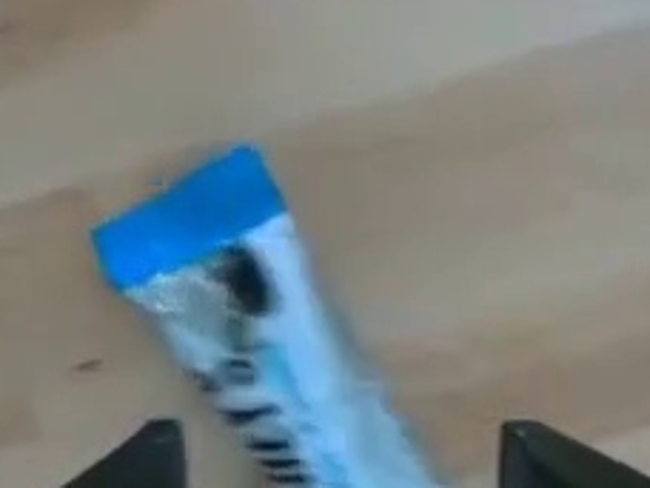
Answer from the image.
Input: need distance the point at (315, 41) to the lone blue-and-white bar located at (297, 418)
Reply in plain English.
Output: My estimate is 64 millimetres.
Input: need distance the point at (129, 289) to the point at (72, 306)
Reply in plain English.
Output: My estimate is 16 millimetres.
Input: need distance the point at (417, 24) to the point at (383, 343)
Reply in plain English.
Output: My estimate is 59 millimetres.
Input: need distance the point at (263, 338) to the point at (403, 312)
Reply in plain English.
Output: My estimate is 34 millimetres.
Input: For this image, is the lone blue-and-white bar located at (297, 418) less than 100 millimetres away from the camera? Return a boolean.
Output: False
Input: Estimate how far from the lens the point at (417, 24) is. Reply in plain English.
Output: Maybe 161 millimetres.
